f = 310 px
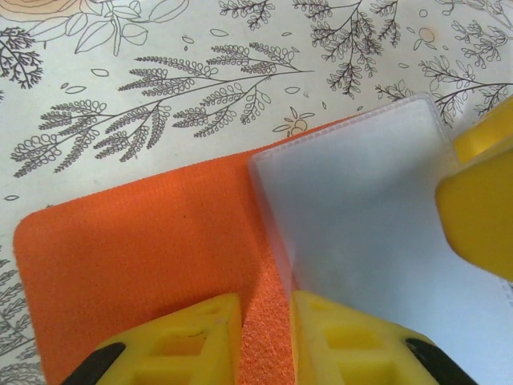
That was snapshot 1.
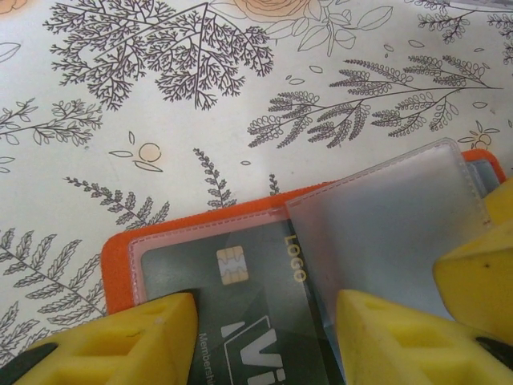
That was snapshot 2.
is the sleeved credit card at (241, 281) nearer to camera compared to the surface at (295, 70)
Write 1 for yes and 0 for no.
1

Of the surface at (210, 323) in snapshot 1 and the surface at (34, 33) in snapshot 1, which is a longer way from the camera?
the surface at (34, 33) in snapshot 1

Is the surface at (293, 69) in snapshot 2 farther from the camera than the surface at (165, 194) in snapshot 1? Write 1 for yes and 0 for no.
1

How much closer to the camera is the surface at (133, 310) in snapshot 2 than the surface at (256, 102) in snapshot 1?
40 millimeters

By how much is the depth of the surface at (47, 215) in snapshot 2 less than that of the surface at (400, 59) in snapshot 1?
47 millimeters

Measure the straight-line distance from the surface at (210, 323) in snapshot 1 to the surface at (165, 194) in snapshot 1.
43 millimeters

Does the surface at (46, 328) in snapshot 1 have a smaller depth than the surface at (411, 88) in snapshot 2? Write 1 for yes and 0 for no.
1

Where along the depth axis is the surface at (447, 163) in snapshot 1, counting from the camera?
113 millimeters

